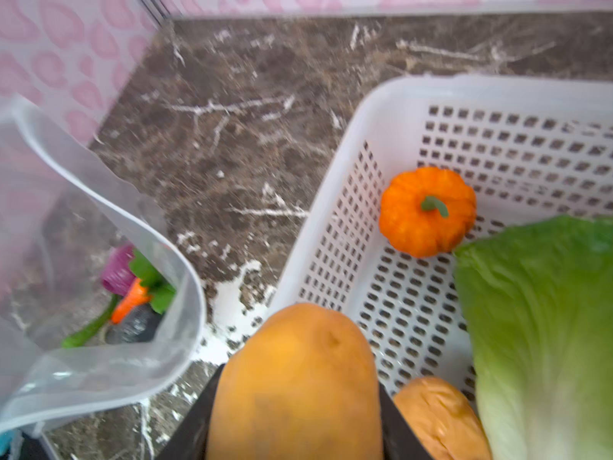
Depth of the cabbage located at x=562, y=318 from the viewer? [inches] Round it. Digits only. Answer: 6
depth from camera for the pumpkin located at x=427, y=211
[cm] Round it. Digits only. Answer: 22
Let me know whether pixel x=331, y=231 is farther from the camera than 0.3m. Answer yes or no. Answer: no
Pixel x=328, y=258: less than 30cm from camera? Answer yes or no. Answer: yes
